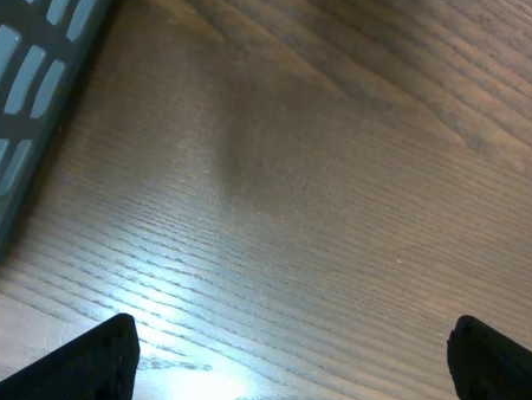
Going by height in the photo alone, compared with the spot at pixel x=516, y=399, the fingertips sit higher.
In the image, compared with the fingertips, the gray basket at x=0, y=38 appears higher.
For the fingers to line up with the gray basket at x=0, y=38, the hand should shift 8.6 cm to the left.
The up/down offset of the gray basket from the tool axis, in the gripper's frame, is 6.6 cm up.
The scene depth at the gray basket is 11.3 cm.
